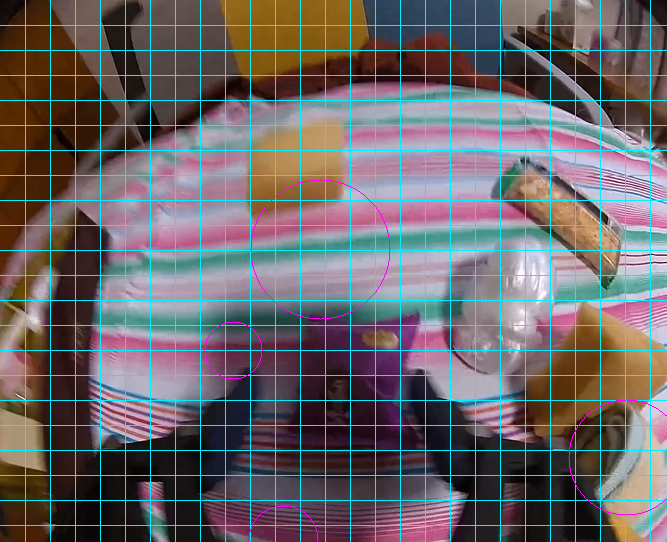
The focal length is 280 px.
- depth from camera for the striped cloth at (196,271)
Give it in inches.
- about 7 inches
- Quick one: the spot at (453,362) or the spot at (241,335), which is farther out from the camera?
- the spot at (241,335)
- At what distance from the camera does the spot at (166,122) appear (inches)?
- about 31 inches
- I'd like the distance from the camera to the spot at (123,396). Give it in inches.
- about 5 inches
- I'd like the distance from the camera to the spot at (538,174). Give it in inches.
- about 6 inches
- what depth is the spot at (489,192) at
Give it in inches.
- about 7 inches
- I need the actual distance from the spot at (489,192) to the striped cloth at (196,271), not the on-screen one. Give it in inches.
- about 8 inches
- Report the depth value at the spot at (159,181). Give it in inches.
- about 10 inches
